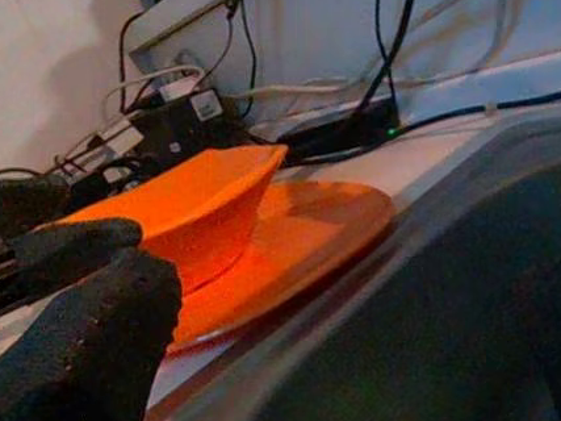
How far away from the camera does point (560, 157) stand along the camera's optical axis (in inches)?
12.58

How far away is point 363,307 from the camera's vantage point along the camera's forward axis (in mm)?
257

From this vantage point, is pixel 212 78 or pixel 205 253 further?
pixel 212 78

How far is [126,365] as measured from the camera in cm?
7.9

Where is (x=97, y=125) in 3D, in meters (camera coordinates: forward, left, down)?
(0.829, 0.278, -0.129)

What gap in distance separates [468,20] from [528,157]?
0.543 ft

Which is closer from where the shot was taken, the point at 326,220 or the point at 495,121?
the point at 326,220

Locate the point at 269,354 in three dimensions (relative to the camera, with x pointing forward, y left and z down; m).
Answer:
(0.231, 0.004, 0.064)

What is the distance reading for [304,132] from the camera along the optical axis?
22.64 inches

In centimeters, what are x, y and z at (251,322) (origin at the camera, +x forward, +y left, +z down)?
(25.8, 1.4, 5.5)

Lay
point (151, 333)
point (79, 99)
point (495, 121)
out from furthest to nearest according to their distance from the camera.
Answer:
point (79, 99)
point (495, 121)
point (151, 333)

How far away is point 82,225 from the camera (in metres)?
0.242

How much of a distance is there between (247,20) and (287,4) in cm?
7.9

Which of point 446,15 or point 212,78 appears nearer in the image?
point 446,15

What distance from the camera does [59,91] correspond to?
2.627 feet

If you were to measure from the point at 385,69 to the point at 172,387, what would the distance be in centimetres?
33.2

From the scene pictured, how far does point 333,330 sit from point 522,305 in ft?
0.524

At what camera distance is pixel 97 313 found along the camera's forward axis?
0.076 meters

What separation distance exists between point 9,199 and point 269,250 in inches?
5.91

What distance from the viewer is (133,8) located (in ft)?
2.828

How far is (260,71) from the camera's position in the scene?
2.176ft

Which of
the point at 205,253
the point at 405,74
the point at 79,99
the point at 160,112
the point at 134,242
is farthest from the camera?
the point at 79,99

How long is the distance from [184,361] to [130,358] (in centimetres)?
18.0
